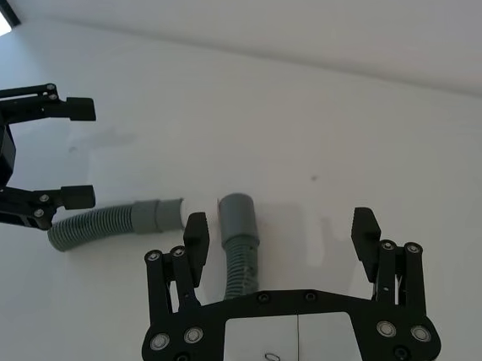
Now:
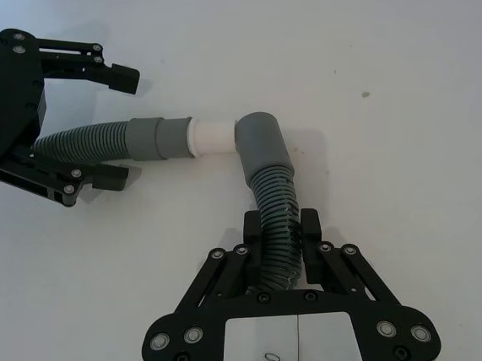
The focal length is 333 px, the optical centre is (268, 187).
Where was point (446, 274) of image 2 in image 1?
hidden
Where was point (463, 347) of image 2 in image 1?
out of view
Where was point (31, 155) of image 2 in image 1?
moved
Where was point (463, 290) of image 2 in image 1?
hidden
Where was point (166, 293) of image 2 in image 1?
hidden
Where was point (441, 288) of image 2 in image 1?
hidden
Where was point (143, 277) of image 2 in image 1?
[131, 347]
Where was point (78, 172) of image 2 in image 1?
moved
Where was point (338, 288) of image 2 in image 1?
hidden
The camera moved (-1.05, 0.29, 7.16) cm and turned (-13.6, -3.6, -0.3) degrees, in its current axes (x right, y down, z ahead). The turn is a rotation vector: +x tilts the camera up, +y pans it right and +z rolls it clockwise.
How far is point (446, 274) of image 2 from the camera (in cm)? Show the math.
Same point in image 1: hidden, so can't triangulate
Depth by eye ≈ 17.4 cm
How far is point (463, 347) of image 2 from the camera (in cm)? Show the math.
Same point in image 1: out of view, so can't triangulate
Depth by eye ≈ 15.4 cm
